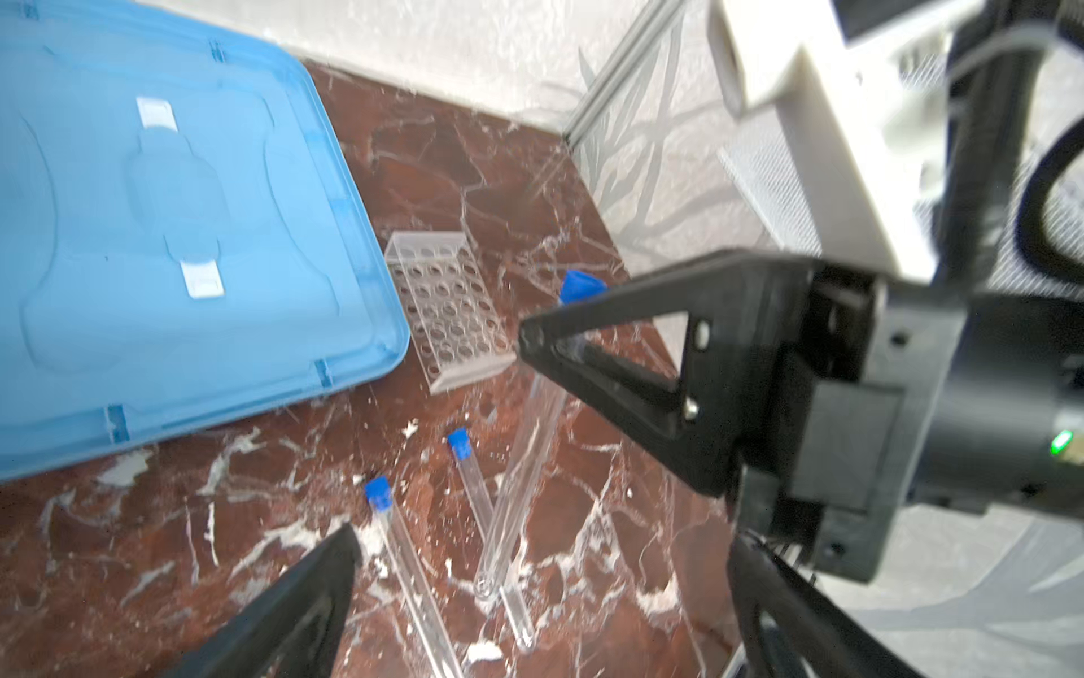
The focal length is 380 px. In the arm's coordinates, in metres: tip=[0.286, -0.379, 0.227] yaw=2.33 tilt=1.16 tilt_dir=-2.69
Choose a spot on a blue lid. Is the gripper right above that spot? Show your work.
Blue lid: pixel (197, 292)
Where the gripper would land: (341, 593)
Error right in the picture ≈ -0.135 m
Error up in the picture ≈ 0.160 m
Picture right, in the arm's axes = (cos(yaw), sin(yaw)) = (cos(2.33), sin(2.33)) = (-0.688, 0.725)
Picture up, in the arm's axes = (-sin(yaw), cos(yaw)) = (-0.725, -0.688)
Move = error right × picture right + error up × picture up = -0.135 × (-0.688, 0.725) + 0.160 × (-0.725, -0.688) = (-0.023, -0.208) m
Goal = tip + move = (0.286, -0.379) + (-0.023, -0.208) = (0.263, -0.587) m
Distance to move = √((-0.023)² + (-0.208)²) = 0.209 m
Lined up (within 0.02 m)? 0.209 ≥ 0.02, so no
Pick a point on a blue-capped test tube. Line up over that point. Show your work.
Blue-capped test tube: pixel (517, 608)
Where the gripper would land: (341, 593)
Error right in the picture ≈ 0.129 m
Error up in the picture ≈ -0.008 m
Picture right, in the arm's axes = (cos(yaw), sin(yaw)) = (cos(2.33), sin(2.33)) = (-0.688, 0.725)
Picture up, in the arm's axes = (-sin(yaw), cos(yaw)) = (-0.725, -0.688)
Move = error right × picture right + error up × picture up = 0.129 × (-0.688, 0.725) + (-0.008) × (-0.725, -0.688) = (-0.083, 0.099) m
Goal = tip + move = (0.286, -0.379) + (-0.083, 0.099) = (0.203, -0.280) m
Distance to move = √((-0.083)² + 0.099²) = 0.129 m
Lined up before moving (within 0.02 m)? 0.129 ≥ 0.02, so no
